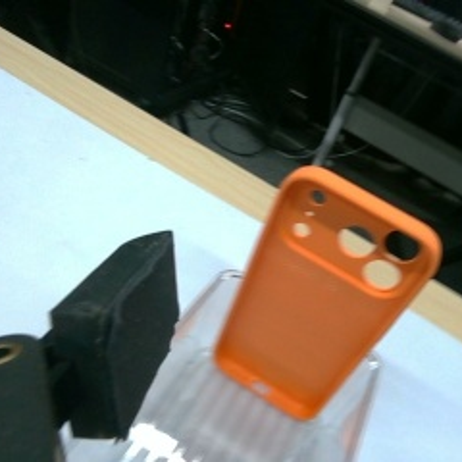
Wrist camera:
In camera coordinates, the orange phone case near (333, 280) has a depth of 20.3cm.
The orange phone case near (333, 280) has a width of 7.5cm.
